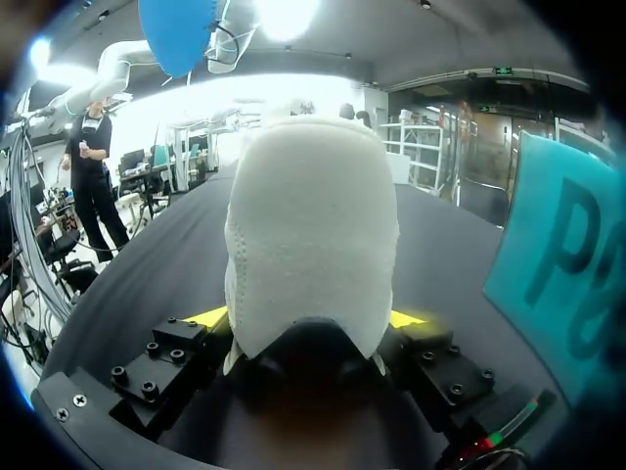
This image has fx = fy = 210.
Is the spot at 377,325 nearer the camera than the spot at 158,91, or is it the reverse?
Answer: spot at 377,325
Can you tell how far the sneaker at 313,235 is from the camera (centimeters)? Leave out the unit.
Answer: 6.5
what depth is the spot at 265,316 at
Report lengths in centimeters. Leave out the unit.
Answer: 6.8
